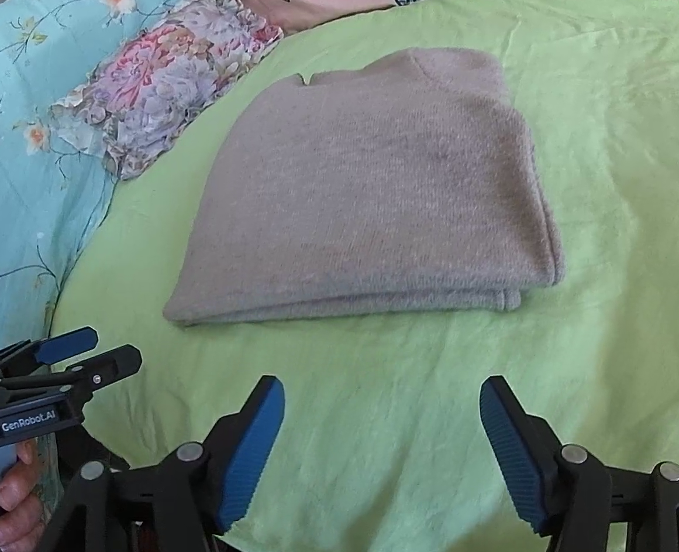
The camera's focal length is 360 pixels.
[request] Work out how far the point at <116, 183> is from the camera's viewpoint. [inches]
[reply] 21.6
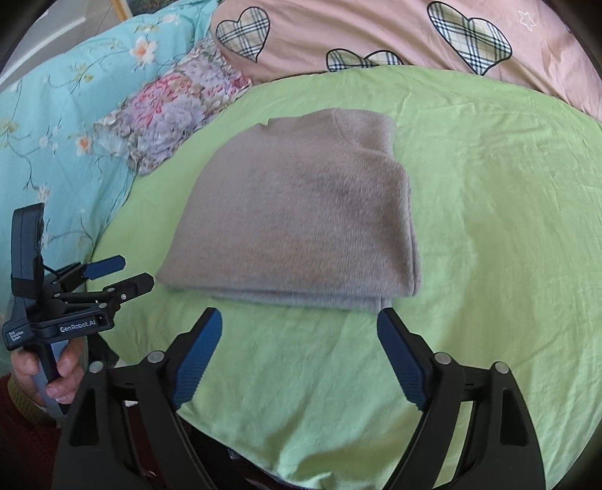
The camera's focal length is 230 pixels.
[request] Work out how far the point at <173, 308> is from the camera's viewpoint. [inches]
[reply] 8.4
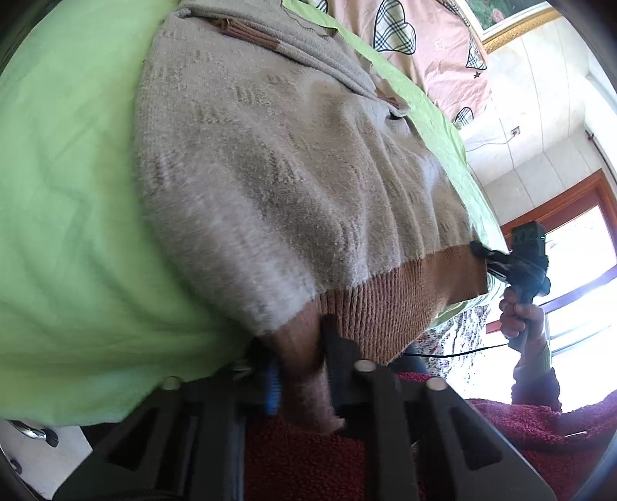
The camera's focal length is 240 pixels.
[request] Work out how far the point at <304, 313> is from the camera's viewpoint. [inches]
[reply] 3.9
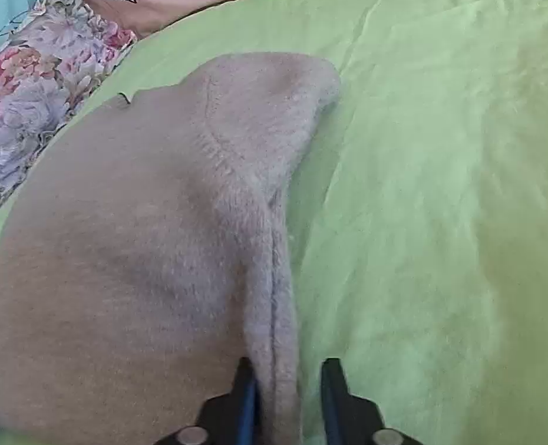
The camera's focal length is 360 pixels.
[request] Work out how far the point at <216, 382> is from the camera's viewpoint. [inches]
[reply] 4.6
